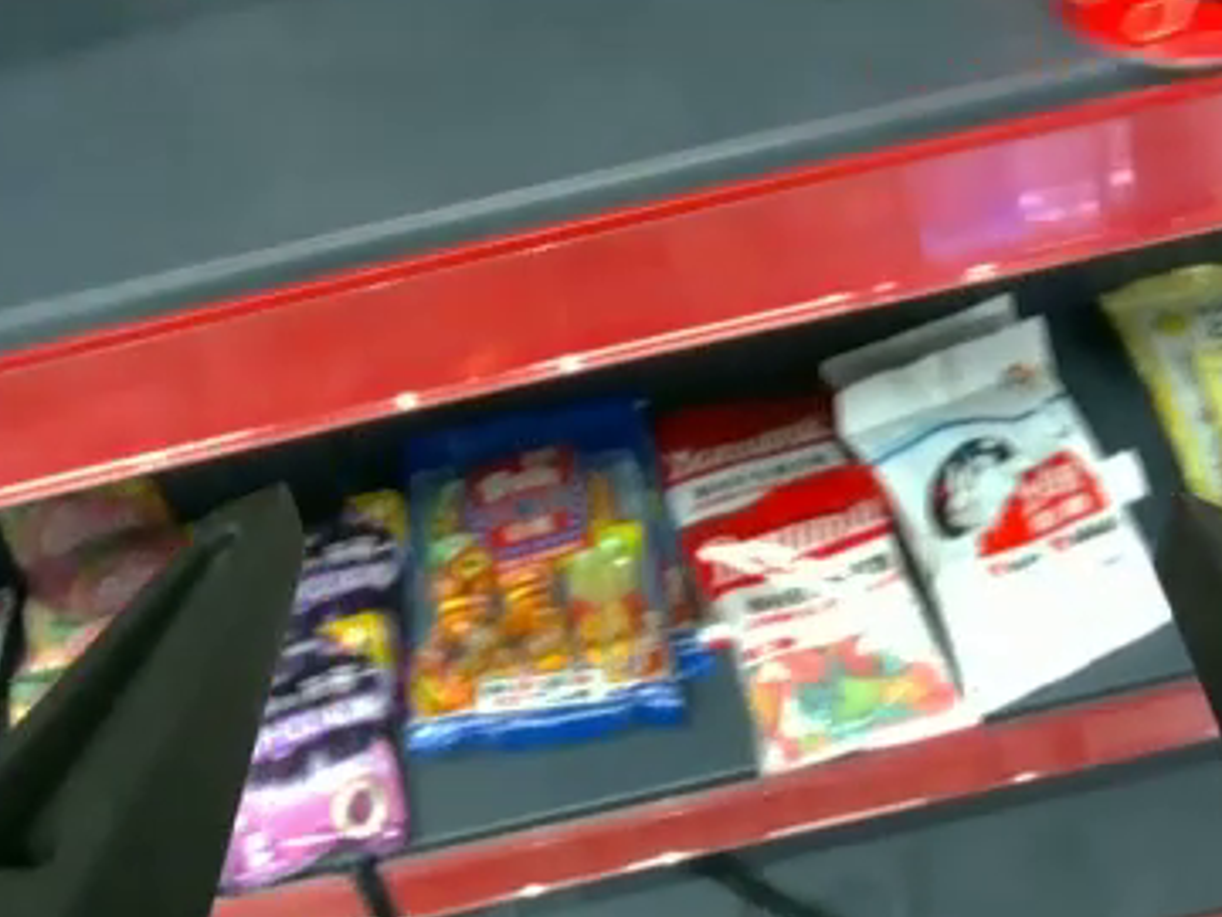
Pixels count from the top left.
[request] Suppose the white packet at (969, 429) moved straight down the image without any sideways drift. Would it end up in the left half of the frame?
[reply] no
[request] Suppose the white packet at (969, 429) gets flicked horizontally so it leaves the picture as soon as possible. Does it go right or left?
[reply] right
